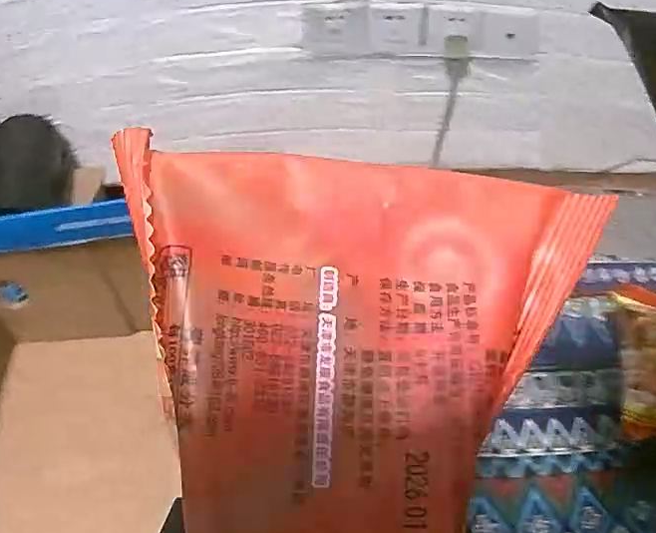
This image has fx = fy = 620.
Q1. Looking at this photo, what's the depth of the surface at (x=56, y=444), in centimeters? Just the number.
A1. 33.2

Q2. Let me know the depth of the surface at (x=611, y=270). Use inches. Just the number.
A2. 16.0

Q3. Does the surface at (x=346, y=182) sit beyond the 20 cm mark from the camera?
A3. No.

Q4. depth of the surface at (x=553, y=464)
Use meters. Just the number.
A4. 0.324

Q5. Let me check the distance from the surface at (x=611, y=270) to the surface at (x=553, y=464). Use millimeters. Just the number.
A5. 157

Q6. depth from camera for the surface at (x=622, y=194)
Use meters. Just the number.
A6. 1.065

